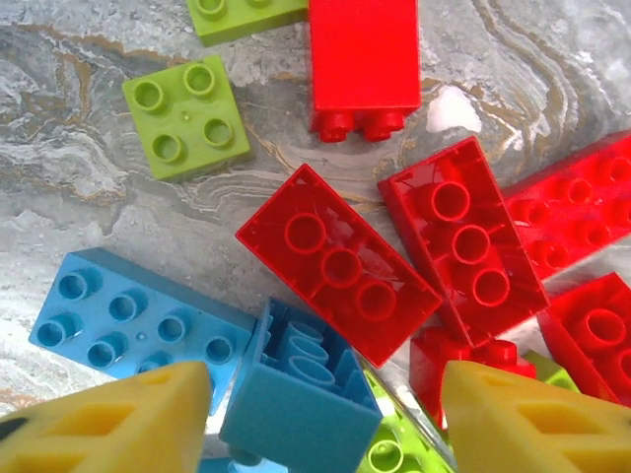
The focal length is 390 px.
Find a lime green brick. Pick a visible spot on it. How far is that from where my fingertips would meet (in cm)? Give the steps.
Where the fingertips would meet: at (325, 382), depth ≈ 9.3 cm
Lime green brick: at (182, 105), depth ≈ 11.9 cm
Ahead = object depth - fingertip depth = 11.9 - 9.3 = 2.6 cm
Right of the fingertips ≈ -4.4 cm
Down from the fingertips ≈ -7.6 cm
Distance = √(ahead² + right² + down²) = √(2.6² + (-4.4)² + (-7.6)²) = 9.2 cm
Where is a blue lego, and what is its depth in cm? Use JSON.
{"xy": [112, 315], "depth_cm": 12.2}
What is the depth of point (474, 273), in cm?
12.7
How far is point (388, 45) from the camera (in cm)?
11.2
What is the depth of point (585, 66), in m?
0.15
